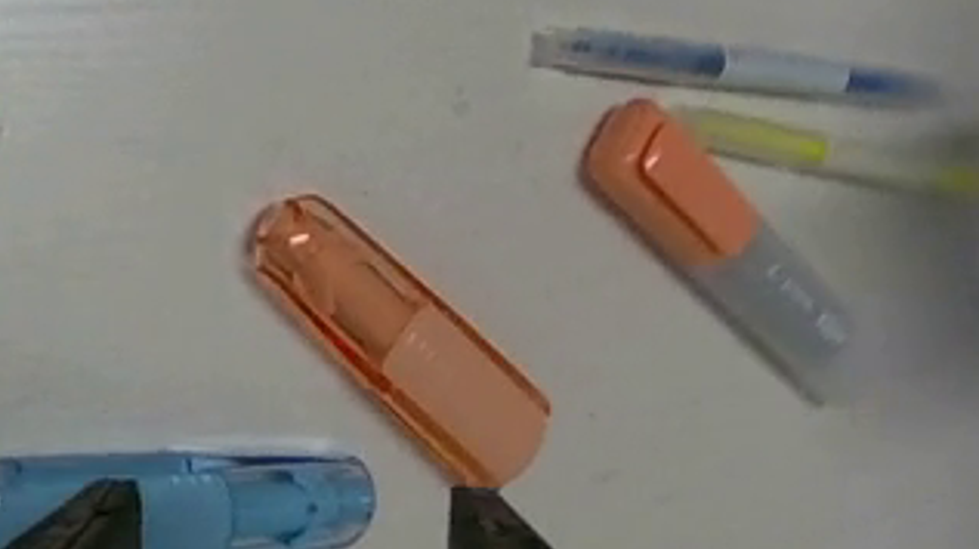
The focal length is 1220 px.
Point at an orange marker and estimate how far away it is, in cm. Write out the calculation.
Position in the image: (449, 387)
Opposite edges: (354, 378), (435, 297)
Apparent size = √((435 − 354)² + (378 − 297)²) = 115 px
Physical size ≈ 2.4 cm
Depth = focal length × physical size ÷ apparent size = 1220 × 2.4 ÷ 115 = 25.5 cm
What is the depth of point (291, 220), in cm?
24.1
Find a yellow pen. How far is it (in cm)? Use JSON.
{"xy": [887, 165], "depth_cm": 34.6}
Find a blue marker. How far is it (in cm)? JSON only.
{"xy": [220, 516], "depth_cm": 23.7}
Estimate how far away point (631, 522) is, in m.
0.31
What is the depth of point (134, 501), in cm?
15.3
